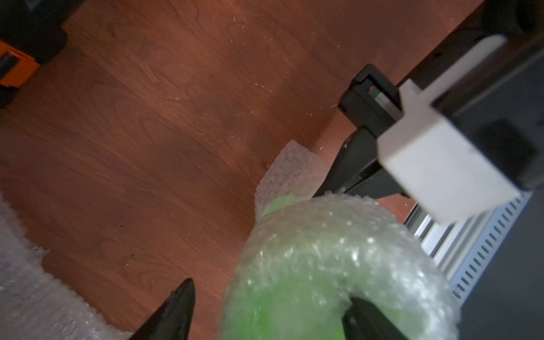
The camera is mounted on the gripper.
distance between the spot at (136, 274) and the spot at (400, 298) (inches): 10.3
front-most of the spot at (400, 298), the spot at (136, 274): spot at (400, 298)
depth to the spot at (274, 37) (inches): 9.2
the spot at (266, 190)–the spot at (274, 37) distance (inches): 7.0
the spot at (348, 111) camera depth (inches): 5.6
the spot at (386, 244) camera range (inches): 3.0
